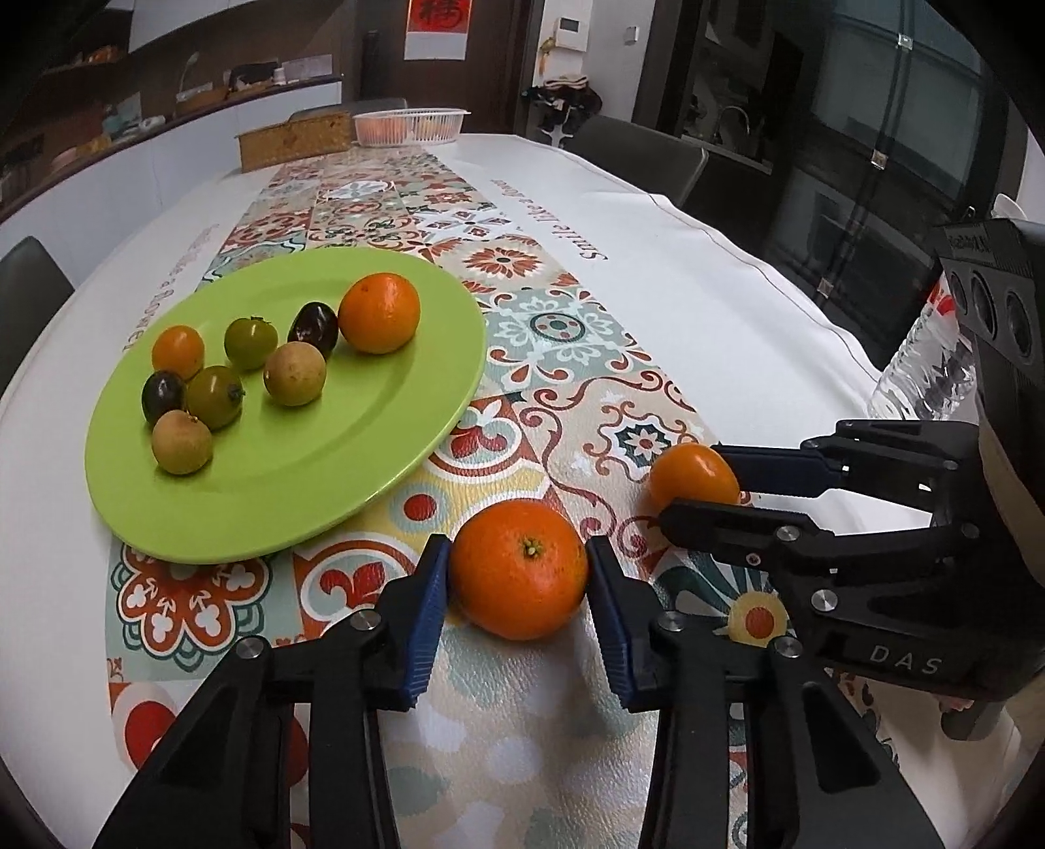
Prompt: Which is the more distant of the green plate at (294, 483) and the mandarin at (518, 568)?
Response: the green plate

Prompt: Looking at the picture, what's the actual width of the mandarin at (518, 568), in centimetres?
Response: 3.8 centimetres

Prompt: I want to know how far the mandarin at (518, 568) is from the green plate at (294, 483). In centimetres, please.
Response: 8.4 centimetres

